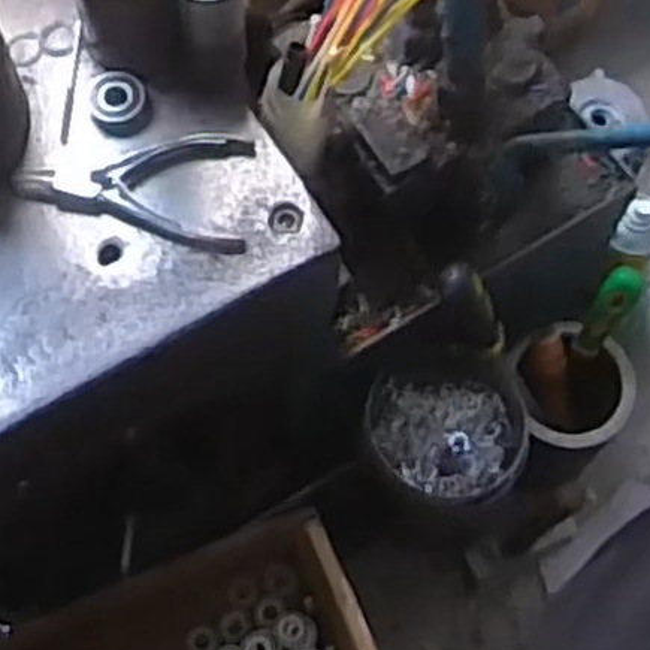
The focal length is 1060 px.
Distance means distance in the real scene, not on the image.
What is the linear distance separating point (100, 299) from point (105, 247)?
0.112 ft

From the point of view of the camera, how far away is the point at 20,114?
62.8cm

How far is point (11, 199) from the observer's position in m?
0.618

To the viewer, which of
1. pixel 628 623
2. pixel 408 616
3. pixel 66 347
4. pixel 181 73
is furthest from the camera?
pixel 408 616

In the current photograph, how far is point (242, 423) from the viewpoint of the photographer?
834 millimetres

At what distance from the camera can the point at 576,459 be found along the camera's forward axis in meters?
0.977

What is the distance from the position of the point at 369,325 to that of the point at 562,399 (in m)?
0.235

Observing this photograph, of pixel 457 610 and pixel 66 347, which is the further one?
pixel 457 610

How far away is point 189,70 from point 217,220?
0.096 meters

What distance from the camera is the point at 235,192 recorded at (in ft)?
2.048

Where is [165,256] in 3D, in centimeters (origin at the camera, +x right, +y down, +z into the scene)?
(-9.2, -3.9, 61.2)

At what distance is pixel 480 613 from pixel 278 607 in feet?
0.611

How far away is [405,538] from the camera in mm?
968

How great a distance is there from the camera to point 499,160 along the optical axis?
75.2 centimetres

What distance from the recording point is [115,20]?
2.047ft

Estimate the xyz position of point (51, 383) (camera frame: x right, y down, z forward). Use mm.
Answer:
(-151, 32, 580)

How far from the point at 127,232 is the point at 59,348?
8.1cm

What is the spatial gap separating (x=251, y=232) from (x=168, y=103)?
10.2 centimetres

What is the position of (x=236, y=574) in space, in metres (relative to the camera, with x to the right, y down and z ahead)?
(-0.076, 0.216, 0.899)

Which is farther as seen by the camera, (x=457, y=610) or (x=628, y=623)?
(x=457, y=610)

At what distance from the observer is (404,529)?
96.9cm

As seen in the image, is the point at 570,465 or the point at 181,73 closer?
the point at 181,73

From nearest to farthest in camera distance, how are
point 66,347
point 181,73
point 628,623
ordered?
point 628,623 → point 66,347 → point 181,73
